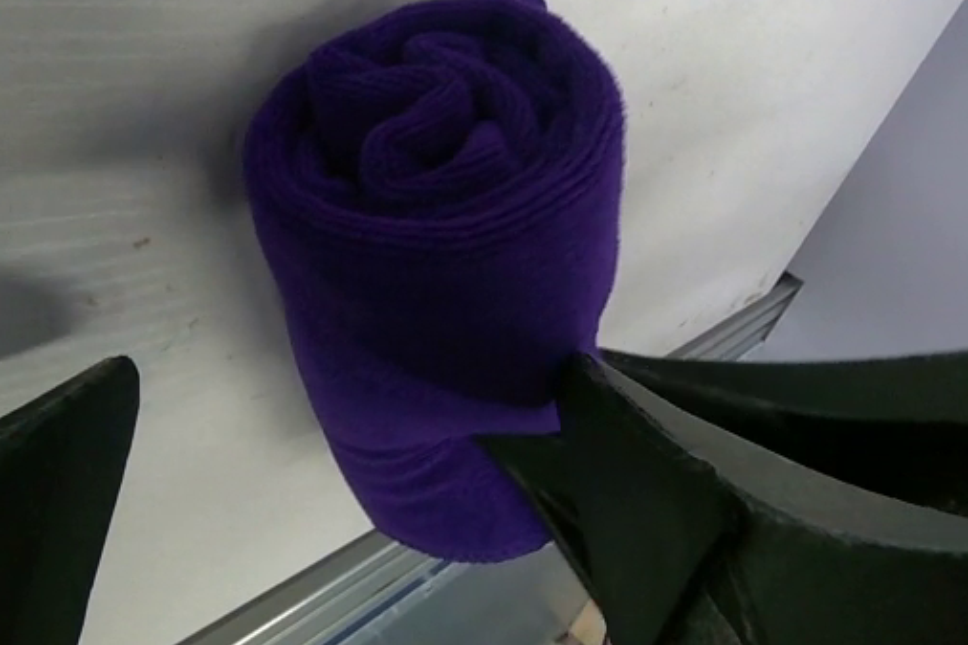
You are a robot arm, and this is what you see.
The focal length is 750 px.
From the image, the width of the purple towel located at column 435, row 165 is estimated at 2.6 inches.
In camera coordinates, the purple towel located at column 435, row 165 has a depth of 5.3 inches.
